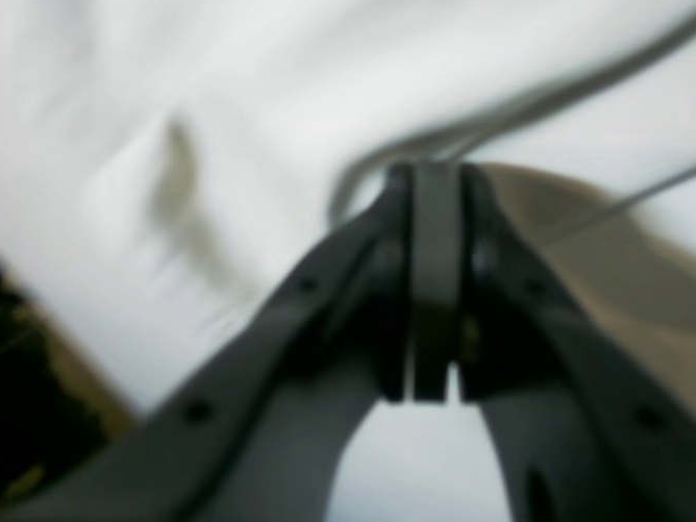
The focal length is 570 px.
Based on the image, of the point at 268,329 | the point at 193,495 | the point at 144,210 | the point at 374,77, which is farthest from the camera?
the point at 144,210

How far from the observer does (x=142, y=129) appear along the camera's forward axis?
0.591ft

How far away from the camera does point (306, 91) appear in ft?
0.436

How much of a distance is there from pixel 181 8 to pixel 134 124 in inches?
1.96

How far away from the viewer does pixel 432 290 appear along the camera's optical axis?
0.307 feet

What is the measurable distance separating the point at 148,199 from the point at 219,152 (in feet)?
0.157

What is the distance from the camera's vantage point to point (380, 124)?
0.125 meters

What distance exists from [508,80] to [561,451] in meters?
0.067

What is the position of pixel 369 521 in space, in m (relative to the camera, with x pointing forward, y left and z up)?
(0.236, -0.010, -0.106)

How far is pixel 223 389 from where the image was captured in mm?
70

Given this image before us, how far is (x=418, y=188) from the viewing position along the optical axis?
0.351 ft

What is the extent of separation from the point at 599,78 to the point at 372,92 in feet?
0.159

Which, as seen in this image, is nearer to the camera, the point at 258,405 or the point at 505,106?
the point at 258,405

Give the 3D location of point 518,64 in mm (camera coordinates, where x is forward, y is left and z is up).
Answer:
(99, -31, 36)

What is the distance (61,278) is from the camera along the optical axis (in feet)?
0.929

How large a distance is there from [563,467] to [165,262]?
0.575 feet

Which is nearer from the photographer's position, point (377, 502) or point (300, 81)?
point (300, 81)

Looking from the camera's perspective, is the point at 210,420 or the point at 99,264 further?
the point at 99,264

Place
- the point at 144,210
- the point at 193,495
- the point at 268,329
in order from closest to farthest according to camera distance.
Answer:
the point at 193,495 < the point at 268,329 < the point at 144,210

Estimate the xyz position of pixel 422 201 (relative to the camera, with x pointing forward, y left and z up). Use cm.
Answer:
(10.3, -1.4, 1.1)

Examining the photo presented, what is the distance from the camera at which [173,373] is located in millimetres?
266

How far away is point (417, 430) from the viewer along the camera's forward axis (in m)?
0.181
